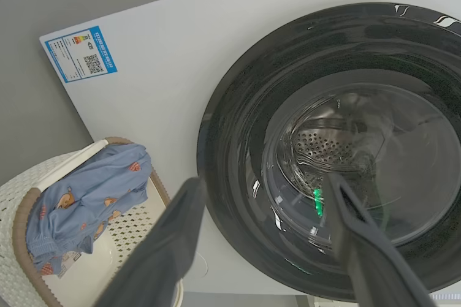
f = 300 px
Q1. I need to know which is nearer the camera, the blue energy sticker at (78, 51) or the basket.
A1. The basket

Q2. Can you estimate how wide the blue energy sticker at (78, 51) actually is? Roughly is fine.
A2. About 6 cm

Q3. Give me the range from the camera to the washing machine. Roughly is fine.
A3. About 36 cm

